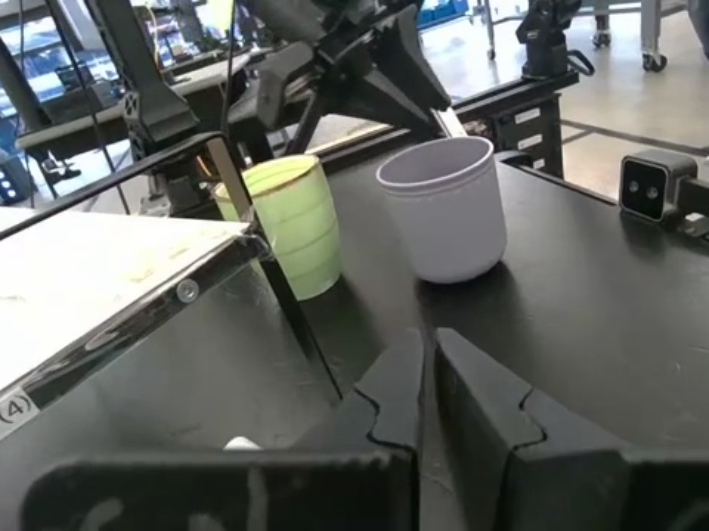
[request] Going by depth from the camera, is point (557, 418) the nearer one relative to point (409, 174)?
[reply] Yes
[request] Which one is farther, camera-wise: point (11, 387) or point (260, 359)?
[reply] point (260, 359)
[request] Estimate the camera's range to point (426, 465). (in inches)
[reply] 9.0
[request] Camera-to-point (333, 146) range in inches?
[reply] 30.6
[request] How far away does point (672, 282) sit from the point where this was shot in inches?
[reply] 11.3
